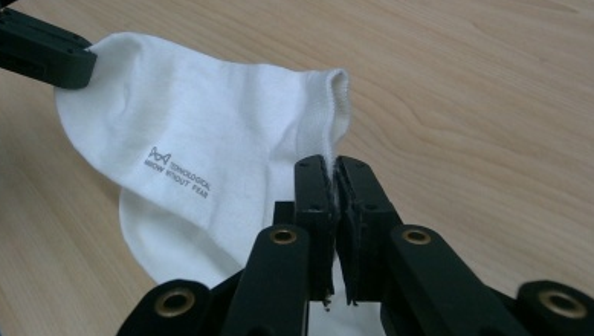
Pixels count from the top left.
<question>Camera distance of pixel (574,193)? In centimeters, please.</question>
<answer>17.6 centimeters</answer>
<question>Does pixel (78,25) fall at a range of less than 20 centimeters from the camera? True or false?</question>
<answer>false</answer>
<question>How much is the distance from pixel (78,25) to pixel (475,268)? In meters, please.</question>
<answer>0.403 meters</answer>
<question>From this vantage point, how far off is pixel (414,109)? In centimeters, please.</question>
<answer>22.0 centimeters</answer>
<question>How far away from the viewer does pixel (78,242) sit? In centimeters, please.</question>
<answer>20.3 centimeters</answer>
